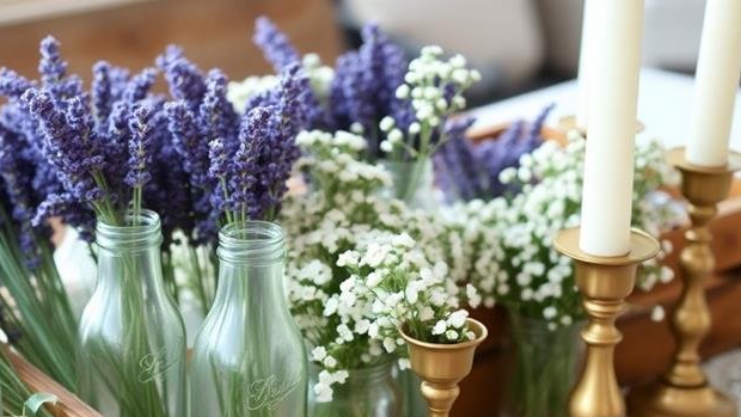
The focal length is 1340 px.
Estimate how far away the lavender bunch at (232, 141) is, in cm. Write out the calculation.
Edges: (219, 72), (220, 226)
Physical span ≈ 12.1 cm
Span in pixels = sqrt((220 - 219)^2 + (226 - 72)^2) = 154 px
Depth = focal length * physical span / span in pixels = 1340 * 12.1 / 154 = 105.3 cm
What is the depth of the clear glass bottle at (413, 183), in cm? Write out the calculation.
Edges: (383, 164), (432, 164)
Physical span ≈ 5.0 cm
Span in pixels = 432 - 383 = 49 px
Depth = focal length * physical span / span in pixels = 1340 * 5.0 / 49 = 136.7 cm
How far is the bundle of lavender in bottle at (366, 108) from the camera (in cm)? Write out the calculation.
Edges: (261, 51), (467, 125)
Physical span ≈ 22.2 cm
Span in pixels = sqrt((467 - 261)^2 + (125 - 51)^2) = 219 px
Depth = focal length * physical span / span in pixels = 1340 * 22.2 / 219 = 135.8 cm
